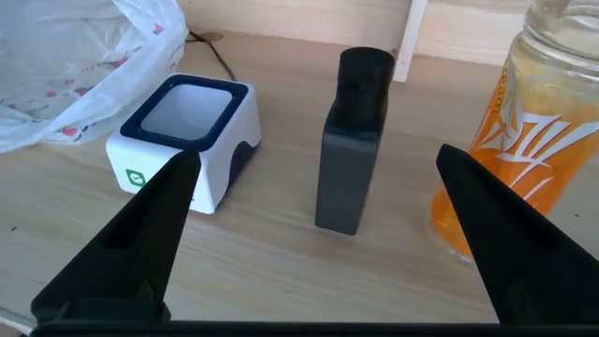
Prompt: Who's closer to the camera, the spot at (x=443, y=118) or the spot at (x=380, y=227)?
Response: The spot at (x=380, y=227)

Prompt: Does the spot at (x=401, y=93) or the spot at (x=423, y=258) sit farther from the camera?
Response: The spot at (x=401, y=93)

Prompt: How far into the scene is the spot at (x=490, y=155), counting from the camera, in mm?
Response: Around 181 millimetres

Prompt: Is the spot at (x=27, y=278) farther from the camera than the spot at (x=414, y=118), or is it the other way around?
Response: The spot at (x=414, y=118)

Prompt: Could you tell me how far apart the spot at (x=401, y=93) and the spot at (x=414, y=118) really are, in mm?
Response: Around 59 millimetres

